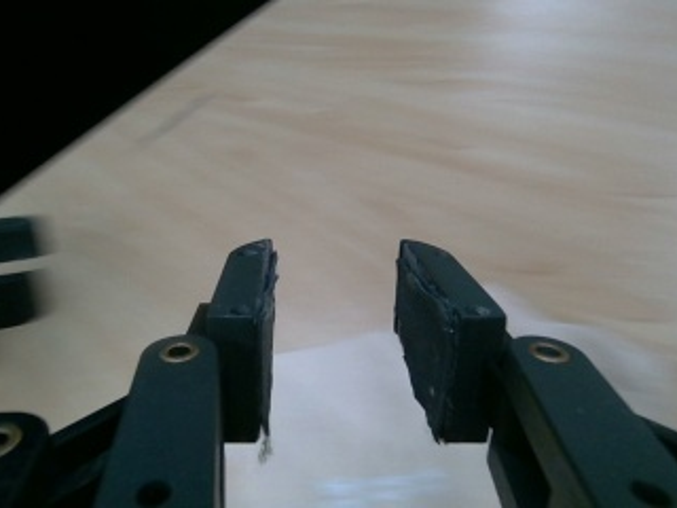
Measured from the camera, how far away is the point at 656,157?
22.6cm

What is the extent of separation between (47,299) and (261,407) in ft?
0.833

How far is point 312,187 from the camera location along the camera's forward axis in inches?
10.72

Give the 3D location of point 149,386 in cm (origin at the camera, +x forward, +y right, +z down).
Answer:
(6.1, -2.6, 1.8)

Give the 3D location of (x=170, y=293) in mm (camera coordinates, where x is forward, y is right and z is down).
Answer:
(246, -93, 22)

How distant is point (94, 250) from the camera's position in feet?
0.939

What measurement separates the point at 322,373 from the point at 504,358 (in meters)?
0.132

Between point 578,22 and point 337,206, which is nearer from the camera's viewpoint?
point 337,206

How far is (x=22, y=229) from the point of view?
23.8 cm

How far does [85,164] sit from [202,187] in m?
0.137

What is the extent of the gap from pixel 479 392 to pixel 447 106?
248mm

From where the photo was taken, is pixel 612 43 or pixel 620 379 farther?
pixel 612 43

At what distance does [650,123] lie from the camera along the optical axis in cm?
24.1

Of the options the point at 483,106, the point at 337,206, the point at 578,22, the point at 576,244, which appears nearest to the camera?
the point at 576,244

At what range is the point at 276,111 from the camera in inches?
13.30

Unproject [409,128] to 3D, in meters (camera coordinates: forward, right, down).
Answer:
(0.285, 0.043, -0.077)

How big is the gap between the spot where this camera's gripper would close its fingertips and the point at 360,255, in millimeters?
118

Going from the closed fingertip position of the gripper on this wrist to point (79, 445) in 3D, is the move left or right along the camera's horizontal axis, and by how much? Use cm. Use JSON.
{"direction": "left", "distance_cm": 3.4}

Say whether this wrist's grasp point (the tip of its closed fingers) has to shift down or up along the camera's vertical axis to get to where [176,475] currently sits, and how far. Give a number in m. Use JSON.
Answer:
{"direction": "down", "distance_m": 0.017}

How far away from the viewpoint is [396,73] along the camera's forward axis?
0.329 metres

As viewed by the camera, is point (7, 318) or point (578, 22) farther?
point (578, 22)

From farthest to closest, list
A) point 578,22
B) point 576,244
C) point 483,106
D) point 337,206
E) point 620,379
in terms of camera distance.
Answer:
point 578,22, point 483,106, point 337,206, point 576,244, point 620,379

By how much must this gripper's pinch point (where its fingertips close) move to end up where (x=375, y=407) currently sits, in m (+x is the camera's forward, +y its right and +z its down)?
(0.067, 0.015, 0.053)

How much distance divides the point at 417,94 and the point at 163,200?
0.601ft

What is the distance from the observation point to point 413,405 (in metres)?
0.177

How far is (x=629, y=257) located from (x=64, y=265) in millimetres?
309

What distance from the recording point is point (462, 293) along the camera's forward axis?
77 millimetres
